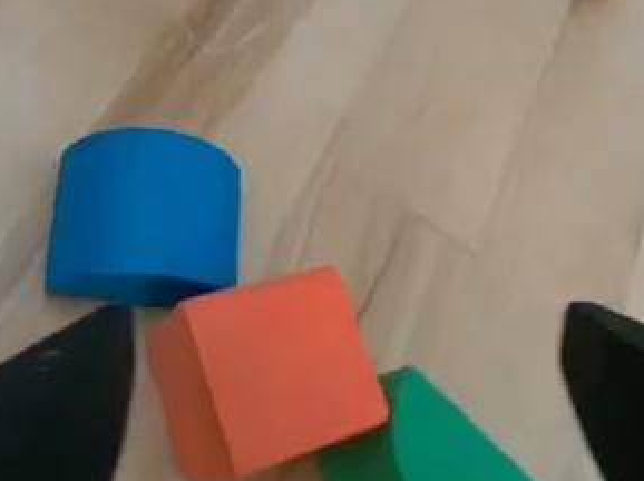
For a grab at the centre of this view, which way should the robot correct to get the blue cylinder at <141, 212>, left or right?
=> left
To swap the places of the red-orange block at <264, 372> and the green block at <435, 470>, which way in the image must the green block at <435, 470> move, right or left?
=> left
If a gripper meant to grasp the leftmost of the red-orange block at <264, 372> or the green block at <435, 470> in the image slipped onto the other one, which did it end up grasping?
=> the green block
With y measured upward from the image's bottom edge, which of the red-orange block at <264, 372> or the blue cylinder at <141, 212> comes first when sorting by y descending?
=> the blue cylinder
